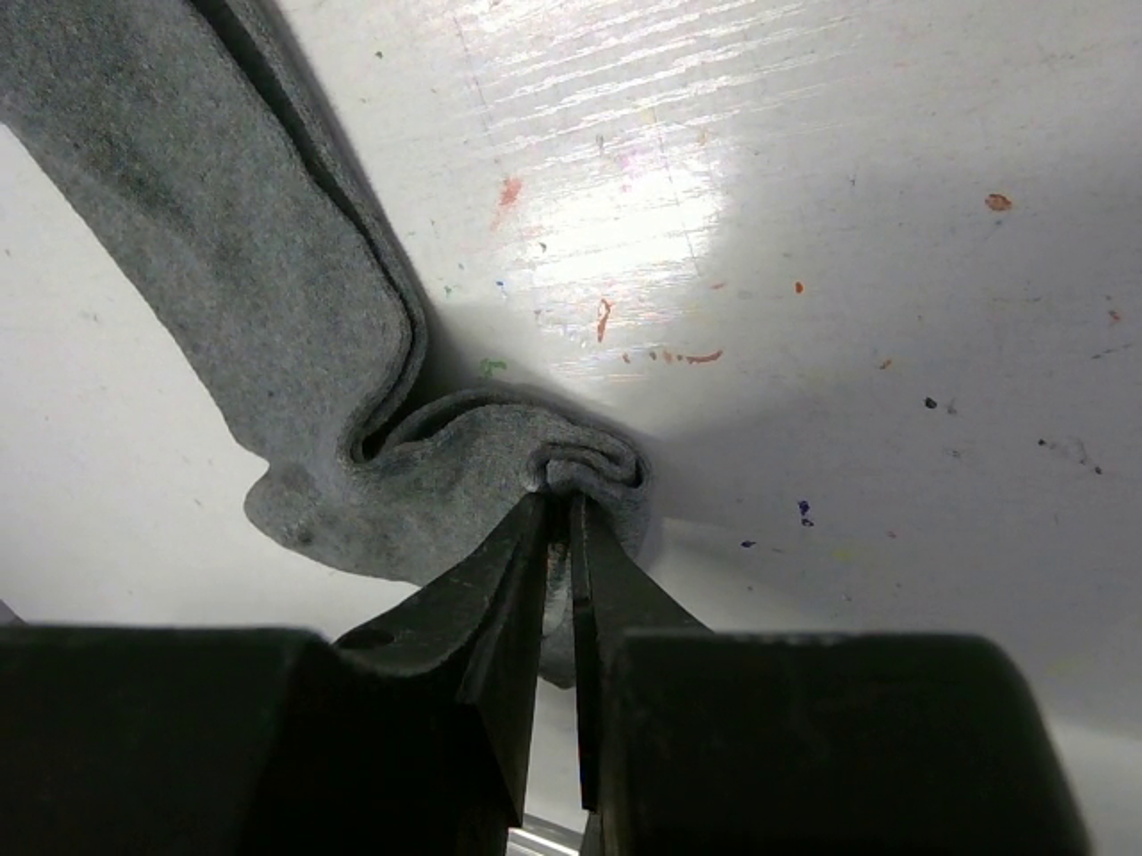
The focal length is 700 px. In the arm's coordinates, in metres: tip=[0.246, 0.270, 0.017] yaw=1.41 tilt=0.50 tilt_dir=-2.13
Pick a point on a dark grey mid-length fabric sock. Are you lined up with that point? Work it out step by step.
Dark grey mid-length fabric sock: at (172, 116)
Going straight down, the gripper lands at: (560, 511)
Offset right in the picture: about -0.087 m
Offset up in the picture: about 0.069 m
Picture right, in the arm's axes = (cos(yaw), sin(yaw)) = (cos(1.41), sin(1.41)) = (0.160, 0.987)
Picture up, in the arm's axes = (-sin(yaw), cos(yaw)) = (-0.987, 0.160)
Move = offset right * picture right + offset up * picture up = -0.087 * (0.160, 0.987) + 0.069 * (-0.987, 0.160) = (-0.082, -0.075) m
New position = tip + move = (0.246, 0.270) + (-0.082, -0.075) = (0.164, 0.195) m
Distance to move = sqrt((-0.082)^2 + (-0.075)^2) = 0.111 m
Lined up (within 0.02 m)? 0.111 >= 0.02, so no
